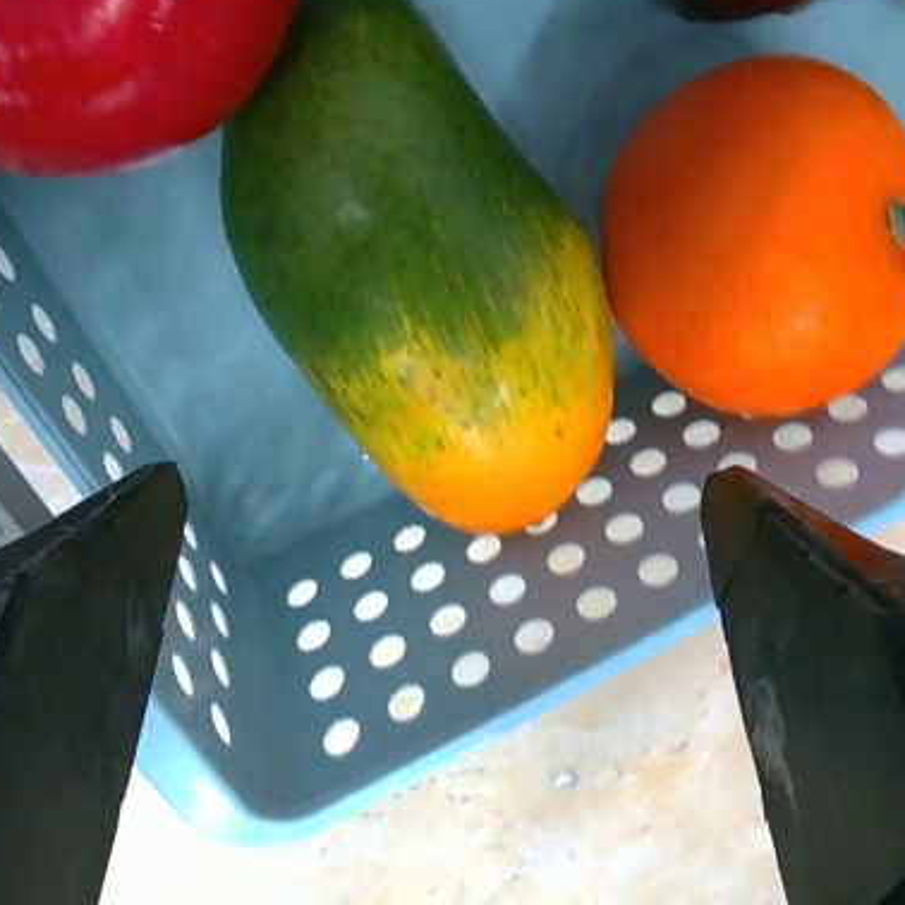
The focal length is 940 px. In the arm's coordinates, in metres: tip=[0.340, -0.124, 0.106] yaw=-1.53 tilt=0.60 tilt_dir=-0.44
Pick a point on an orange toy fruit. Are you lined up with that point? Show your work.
Orange toy fruit: pixel (769, 199)
Spot straight below the gripper: (392, 412)
Offset right in the picture ~ 0.073 m
Offset up in the picture ~ 0.038 m
Picture right, in the arm's axes = (cos(yaw), sin(yaw)) = (cos(-1.53), sin(-1.53)) = (0.041, -0.999)
Picture up, in the arm's axes = (-sin(yaw), cos(yaw)) = (0.999, 0.041)
Move = offset right * picture right + offset up * picture up = 0.073 * (0.041, -0.999) + 0.038 * (0.999, 0.041) = (0.041, -0.071) m
New position = tip + move = (0.340, -0.124) + (0.041, -0.071) = (0.381, -0.195) m
Distance to move = sqrt(0.041**2 + (-0.071)**2) = 0.082 m
Lined up (within 0.02 m)? 0.082 >= 0.02, so no
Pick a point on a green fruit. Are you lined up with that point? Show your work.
Green fruit: pixel (417, 271)
Spot straight below the gripper: (392, 412)
Offset right in the picture ~ 0.004 m
Offset up in the picture ~ 0.028 m
Picture right, in the arm's axes = (cos(yaw), sin(yaw)) = (cos(-1.53), sin(-1.53)) = (0.041, -0.999)
Picture up, in the arm's axes = (-sin(yaw), cos(yaw)) = (0.999, 0.041)
Move = offset right * picture right + offset up * picture up = 0.004 * (0.041, -0.999) + 0.028 * (0.999, 0.041) = (0.028, -0.003) m
New position = tip + move = (0.340, -0.124) + (0.028, -0.003) = (0.368, -0.127) m
Distance to move = sqrt(0.028**2 + (-0.003)**2) = 0.028 m
Lined up (within 0.02 m)? 0.028 >= 0.02, so no
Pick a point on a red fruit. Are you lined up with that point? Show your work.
Red fruit: pixel (82, 27)
Spot straight below the gripper: (392, 412)
Offset right in the picture ~ -0.047 m
Offset up in the picture ~ 0.070 m
Picture right, in the arm's axes = (cos(yaw), sin(yaw)) = (cos(-1.53), sin(-1.53)) = (0.041, -0.999)
Picture up, in the arm's axes = (-sin(yaw), cos(yaw)) = (0.999, 0.041)
Move = offset right * picture right + offset up * picture up = -0.047 * (0.041, -0.999) + 0.070 * (0.999, 0.041) = (0.068, 0.050) m
New position = tip + move = (0.340, -0.124) + (0.068, 0.050) = (0.408, -0.074) m
Distance to move = sqrt(0.068**2 + 0.050**2) = 0.084 m
Lined up (within 0.02 m)? 0.084 >= 0.02, so no
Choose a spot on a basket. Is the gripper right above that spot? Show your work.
Basket: pixel (355, 642)
Spot straight below the gripper: (392, 412)
Offset right in the picture ~ -0.007 m
Offset up in the picture ~ -0.060 m
Picture right, in the arm's axes = (cos(yaw), sin(yaw)) = (cos(-1.53), sin(-1.53)) = (0.041, -0.999)
Picture up, in the arm's axes = (-sin(yaw), cos(yaw)) = (0.999, 0.041)
Move = offset right * picture right + offset up * picture up = -0.007 * (0.041, -0.999) + (-0.060) * (0.999, 0.041) = (-0.060, 0.005) m
New position = tip + move = (0.340, -0.124) + (-0.060, 0.005) = (0.280, -0.119) m
Distance to move = sqrt((-0.060)**2 + 0.005**2) = 0.060 m
Lined up (within 0.02 m)? 0.060 >= 0.02, so no
